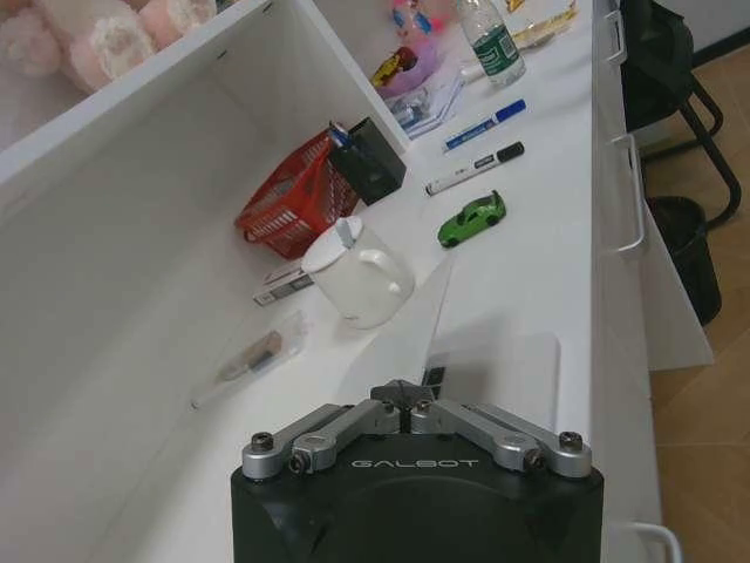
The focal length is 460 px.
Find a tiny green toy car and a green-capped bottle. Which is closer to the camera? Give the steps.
Tiny green toy car: at (483, 214), depth ≈ 52.1 cm
Green-capped bottle: at (483, 24), depth ≈ 77.2 cm
Depths: 52.1 < 77.2
Answer: tiny green toy car
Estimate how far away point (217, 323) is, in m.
0.80
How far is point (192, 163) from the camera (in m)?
0.85
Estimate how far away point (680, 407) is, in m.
1.00
